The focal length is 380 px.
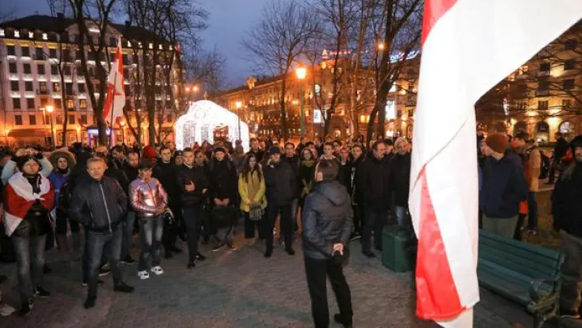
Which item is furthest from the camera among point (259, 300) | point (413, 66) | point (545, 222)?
point (413, 66)

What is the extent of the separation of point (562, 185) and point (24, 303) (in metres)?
7.27

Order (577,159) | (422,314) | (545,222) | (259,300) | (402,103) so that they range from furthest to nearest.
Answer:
1. (402,103)
2. (545,222)
3. (259,300)
4. (577,159)
5. (422,314)

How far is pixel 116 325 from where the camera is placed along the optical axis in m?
5.05

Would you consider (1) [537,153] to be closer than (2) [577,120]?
Yes

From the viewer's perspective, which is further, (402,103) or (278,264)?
(402,103)

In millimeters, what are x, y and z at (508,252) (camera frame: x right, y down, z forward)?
(2850, 1154, 4859)

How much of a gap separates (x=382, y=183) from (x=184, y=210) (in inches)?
150

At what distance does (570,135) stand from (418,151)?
90.8 feet

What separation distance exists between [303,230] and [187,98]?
124 feet

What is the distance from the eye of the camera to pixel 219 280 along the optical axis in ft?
21.2

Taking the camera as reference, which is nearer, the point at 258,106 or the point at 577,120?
the point at 577,120

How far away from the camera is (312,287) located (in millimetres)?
4262

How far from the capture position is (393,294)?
18.4 feet

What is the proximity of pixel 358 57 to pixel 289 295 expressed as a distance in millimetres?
12265

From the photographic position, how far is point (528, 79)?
10.1 m

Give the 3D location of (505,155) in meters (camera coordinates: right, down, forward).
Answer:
(3.31, -0.14, 5.71)

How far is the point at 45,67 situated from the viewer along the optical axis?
71787mm

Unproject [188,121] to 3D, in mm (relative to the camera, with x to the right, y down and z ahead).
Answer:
(-5138, -2153, 19016)

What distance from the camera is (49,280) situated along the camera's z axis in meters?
6.73

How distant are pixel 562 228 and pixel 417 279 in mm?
3692

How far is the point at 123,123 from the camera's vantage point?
40.6m

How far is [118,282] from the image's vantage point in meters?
6.12
